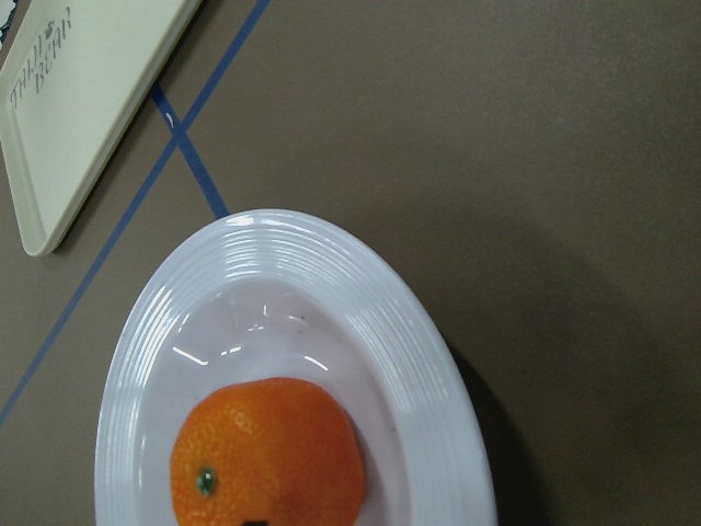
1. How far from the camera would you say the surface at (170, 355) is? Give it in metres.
approximately 0.256 m
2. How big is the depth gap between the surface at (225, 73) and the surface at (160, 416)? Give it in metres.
approximately 0.049 m
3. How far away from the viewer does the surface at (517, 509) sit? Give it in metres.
approximately 0.171 m
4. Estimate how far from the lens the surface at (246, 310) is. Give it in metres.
approximately 0.231 m
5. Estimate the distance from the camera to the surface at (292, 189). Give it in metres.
approximately 0.257 m
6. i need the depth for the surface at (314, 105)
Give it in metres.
approximately 0.256 m
